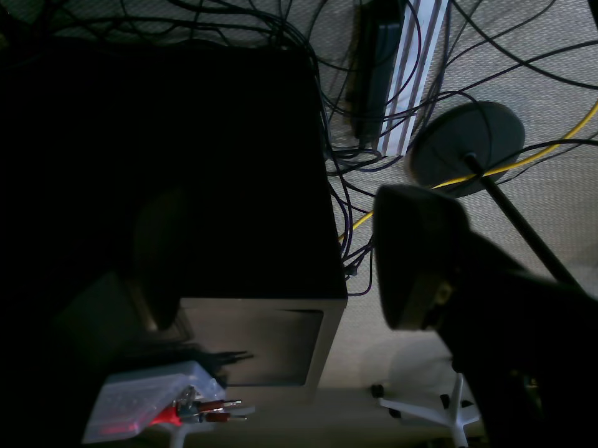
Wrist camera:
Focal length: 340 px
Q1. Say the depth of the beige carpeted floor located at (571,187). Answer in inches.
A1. 32.5 in

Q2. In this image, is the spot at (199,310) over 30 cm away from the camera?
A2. Nope

